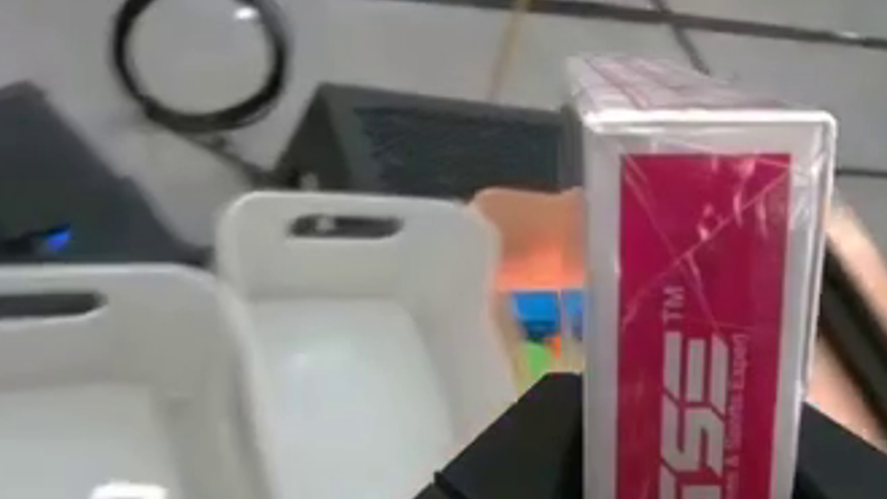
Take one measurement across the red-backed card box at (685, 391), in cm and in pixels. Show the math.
Physical size ≈ 1.8 cm
Opposite edges: (586, 391), (802, 391)
Apparent size = 802 - 586 = 216 px
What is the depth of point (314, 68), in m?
1.78
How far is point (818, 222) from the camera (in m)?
0.07
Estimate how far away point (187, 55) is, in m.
1.59
